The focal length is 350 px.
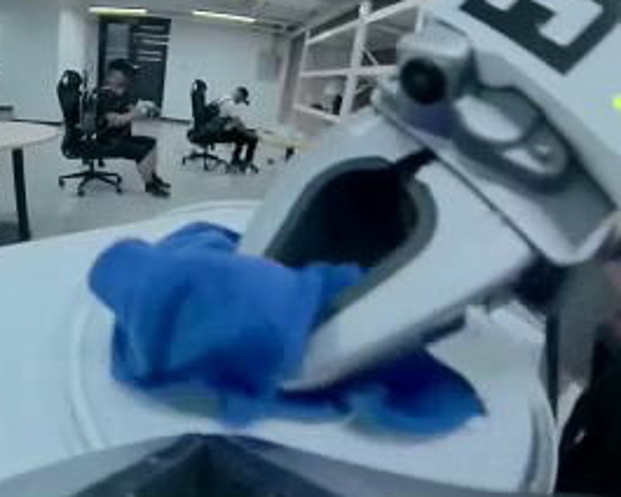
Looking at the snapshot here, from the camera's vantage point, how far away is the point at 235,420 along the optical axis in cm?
11.3

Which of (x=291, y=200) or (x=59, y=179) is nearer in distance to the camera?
(x=291, y=200)

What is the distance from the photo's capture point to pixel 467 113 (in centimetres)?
11.8

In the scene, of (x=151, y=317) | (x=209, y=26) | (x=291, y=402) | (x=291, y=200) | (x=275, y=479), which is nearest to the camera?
(x=275, y=479)

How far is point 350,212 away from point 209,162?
4.60m

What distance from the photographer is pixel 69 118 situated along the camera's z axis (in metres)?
2.37

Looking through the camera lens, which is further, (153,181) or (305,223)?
(153,181)

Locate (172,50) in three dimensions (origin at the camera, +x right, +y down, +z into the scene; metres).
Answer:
(-1.973, -3.186, 4.825)

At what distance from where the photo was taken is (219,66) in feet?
16.96

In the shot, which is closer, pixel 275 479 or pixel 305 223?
pixel 275 479

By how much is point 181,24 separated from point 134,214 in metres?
3.96

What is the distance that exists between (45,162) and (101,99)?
1444 millimetres

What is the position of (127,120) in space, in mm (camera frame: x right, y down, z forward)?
(-1432, -1089, 2512)

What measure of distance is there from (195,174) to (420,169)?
13.131ft

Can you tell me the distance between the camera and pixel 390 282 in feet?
0.38

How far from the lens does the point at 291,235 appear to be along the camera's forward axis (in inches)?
5.64

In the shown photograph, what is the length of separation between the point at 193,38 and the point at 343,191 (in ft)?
19.74

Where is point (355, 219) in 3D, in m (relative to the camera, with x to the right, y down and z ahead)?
(0.019, -0.013, 0.159)

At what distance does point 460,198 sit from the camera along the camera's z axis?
121mm

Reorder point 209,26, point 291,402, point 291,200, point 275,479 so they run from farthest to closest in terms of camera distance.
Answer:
point 209,26 > point 291,200 > point 291,402 > point 275,479

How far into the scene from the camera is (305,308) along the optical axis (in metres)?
0.11

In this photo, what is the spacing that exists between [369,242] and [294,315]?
0.07 m

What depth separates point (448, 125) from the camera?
125 mm
